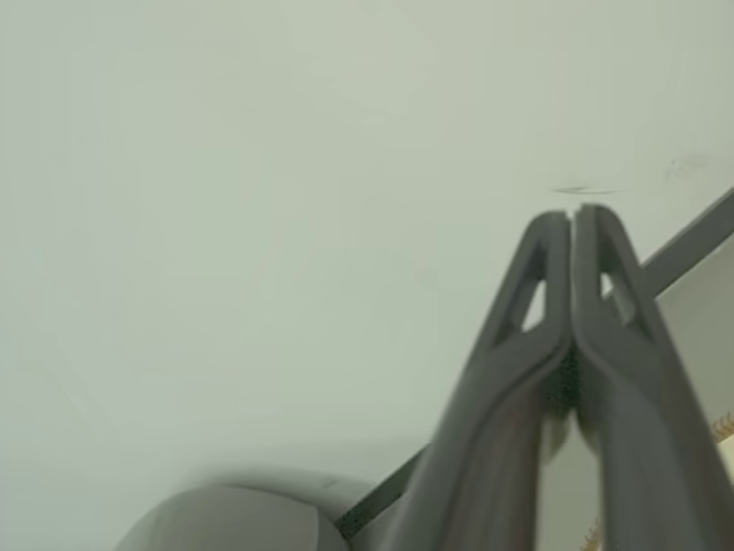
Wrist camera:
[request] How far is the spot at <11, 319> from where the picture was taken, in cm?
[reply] Roughly 105.4 cm from the viewpoint.
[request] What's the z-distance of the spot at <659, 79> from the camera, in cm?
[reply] 61.9 cm, roughly.
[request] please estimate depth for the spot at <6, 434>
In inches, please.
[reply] The spot at <6, 434> sits about 51.2 in away.
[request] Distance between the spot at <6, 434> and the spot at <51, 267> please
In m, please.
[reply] About 0.456 m.
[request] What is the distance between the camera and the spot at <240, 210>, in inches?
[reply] Close to 33.0 in.
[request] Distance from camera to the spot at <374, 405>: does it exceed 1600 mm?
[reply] no
